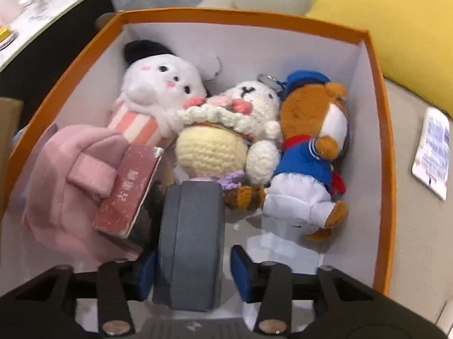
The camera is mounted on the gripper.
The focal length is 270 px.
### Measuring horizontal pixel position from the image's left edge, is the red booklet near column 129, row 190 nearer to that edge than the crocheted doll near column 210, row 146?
yes

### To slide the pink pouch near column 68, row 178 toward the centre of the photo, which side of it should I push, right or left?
left

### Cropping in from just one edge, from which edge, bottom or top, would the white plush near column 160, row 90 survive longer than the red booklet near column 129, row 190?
bottom

